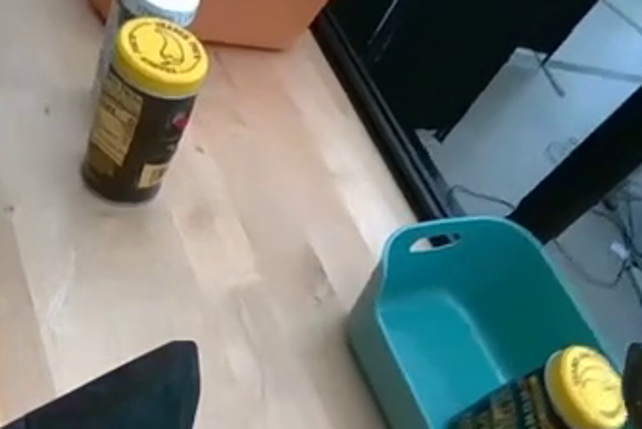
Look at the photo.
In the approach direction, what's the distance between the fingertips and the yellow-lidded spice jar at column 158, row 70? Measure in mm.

Approximately 234 millimetres.

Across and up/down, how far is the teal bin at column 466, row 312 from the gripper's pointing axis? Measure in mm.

To line the gripper up with the teal bin at column 466, row 312 in its own frame, it should move 74 millimetres to the right and 148 millimetres down.

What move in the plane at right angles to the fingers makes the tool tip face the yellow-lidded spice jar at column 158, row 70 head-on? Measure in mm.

The offset is 110 millimetres to the left and 34 millimetres up.

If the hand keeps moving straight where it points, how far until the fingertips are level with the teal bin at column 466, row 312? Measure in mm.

About 330 millimetres, forward only.

